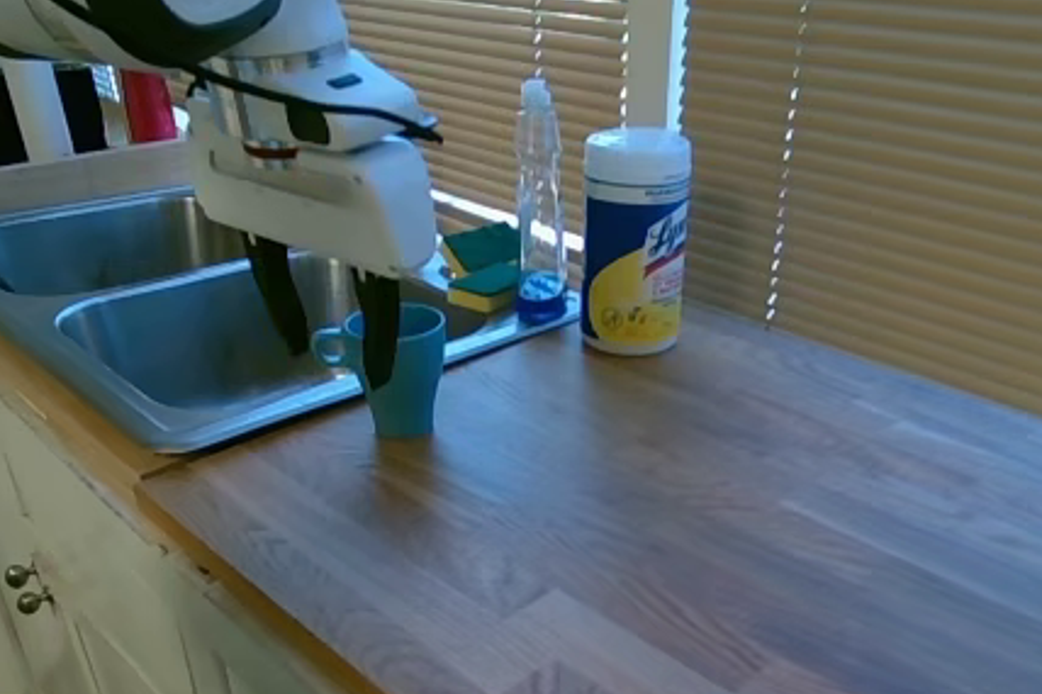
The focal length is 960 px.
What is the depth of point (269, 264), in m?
0.67
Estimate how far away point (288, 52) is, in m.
0.54
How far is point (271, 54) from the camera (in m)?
0.53
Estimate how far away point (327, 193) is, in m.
0.58
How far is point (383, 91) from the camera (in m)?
0.55
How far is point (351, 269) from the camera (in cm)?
61.5
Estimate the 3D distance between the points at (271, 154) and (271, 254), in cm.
9.9
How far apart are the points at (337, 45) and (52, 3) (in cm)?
15.1
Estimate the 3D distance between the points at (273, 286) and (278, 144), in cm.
12.7
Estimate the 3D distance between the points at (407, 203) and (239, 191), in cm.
14.6
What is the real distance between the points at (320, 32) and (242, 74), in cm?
4.9
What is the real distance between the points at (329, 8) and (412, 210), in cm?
11.8
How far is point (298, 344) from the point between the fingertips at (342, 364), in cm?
4.1
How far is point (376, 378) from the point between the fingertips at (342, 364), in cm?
5.0
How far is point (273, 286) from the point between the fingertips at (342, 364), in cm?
7.1
